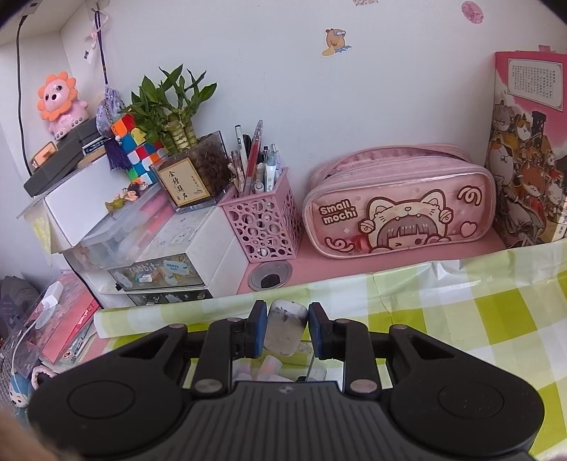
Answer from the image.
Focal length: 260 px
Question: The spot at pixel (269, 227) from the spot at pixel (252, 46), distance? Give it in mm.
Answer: 230

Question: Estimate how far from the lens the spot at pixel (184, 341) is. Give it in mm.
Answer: 84

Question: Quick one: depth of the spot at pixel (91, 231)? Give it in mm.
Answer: 252

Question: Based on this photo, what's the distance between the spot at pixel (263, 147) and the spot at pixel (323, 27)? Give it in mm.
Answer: 177

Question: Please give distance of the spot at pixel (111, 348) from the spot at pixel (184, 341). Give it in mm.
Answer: 324

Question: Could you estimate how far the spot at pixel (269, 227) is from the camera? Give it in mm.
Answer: 324

